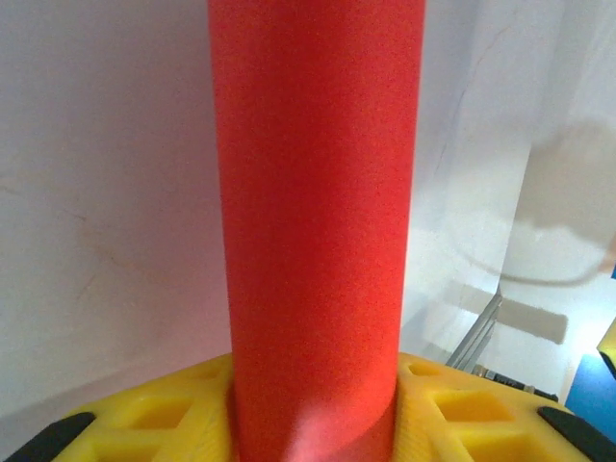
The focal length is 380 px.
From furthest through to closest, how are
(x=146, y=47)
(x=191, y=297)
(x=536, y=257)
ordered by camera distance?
(x=536, y=257)
(x=191, y=297)
(x=146, y=47)

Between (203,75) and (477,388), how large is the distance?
0.092m

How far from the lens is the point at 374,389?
65mm

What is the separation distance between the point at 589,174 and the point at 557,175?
36 mm

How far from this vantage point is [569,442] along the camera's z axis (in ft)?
0.181

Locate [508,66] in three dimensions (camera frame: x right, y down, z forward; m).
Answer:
(0.159, -0.130, 0.298)

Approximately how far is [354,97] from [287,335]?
0.036 metres

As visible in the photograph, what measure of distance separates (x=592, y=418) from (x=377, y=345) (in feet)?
2.307

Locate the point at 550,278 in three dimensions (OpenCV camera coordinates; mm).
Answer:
(367, 73, 570)

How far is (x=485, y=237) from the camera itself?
394 mm

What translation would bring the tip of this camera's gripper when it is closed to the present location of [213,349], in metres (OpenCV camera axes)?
(-0.032, 0.003, 0.027)

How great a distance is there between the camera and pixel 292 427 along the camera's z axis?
63mm

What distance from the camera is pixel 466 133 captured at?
0.259m

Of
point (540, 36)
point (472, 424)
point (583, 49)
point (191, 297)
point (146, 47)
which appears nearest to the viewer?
point (472, 424)

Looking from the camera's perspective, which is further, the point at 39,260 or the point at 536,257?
the point at 536,257

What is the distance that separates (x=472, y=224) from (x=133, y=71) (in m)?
0.316

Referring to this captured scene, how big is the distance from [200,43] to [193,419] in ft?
0.266

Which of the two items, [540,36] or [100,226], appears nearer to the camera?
[100,226]

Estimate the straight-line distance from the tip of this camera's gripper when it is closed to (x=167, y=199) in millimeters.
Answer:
56

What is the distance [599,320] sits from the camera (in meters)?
0.545

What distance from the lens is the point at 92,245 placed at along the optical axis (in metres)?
0.082

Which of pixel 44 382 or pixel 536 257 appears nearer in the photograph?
pixel 44 382

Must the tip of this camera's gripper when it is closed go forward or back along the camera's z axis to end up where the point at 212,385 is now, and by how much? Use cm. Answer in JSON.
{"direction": "back", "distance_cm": 2.0}

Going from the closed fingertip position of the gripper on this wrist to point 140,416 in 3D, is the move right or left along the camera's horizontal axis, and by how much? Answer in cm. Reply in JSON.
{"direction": "left", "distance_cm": 3.3}

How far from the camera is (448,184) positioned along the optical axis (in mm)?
256

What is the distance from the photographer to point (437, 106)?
208 millimetres

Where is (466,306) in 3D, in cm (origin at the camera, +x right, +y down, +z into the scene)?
(17.2, 8.3, 41.0)
